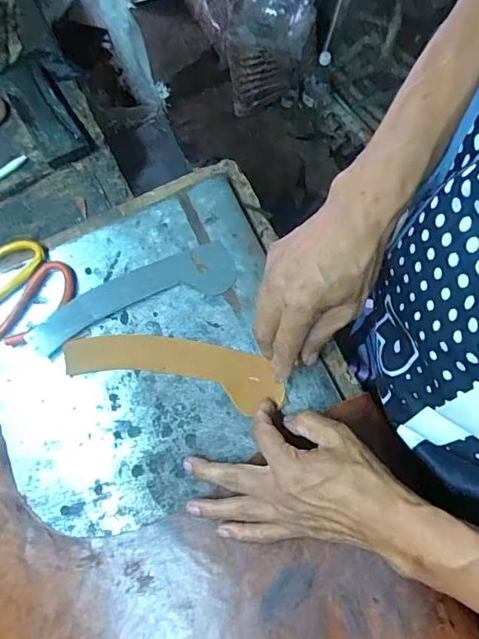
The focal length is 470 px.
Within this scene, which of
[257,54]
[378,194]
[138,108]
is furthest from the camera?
[257,54]

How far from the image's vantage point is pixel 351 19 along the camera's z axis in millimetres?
1531

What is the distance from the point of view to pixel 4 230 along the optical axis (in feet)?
1.699

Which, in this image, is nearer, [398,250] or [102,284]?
[398,250]

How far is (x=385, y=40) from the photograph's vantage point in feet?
5.040

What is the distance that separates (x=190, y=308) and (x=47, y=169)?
252 millimetres

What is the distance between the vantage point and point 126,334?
44.3 centimetres

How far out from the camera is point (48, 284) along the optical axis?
46.2cm

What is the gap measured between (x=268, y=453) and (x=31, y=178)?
409 millimetres

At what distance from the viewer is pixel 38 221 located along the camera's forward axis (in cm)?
52.3

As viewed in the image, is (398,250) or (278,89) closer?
(398,250)

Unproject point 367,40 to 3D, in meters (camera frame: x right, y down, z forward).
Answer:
(0.430, -0.935, 1.589)

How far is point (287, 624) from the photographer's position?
0.364m

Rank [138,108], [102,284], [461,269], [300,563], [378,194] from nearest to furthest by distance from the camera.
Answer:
[461,269] → [378,194] → [300,563] → [102,284] → [138,108]

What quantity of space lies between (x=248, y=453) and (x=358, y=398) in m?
0.106

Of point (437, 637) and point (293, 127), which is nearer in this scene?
point (437, 637)

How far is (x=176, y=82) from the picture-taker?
62.44 inches

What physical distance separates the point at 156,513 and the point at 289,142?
147.9 cm

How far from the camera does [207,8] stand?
165.9 centimetres

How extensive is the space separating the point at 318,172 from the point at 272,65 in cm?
36.6

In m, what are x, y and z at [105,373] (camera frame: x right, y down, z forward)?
(-0.123, 0.049, 0.435)

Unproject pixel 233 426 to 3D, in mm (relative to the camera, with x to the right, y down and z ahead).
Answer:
(-6, 93, 414)

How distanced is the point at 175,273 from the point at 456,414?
0.274 m
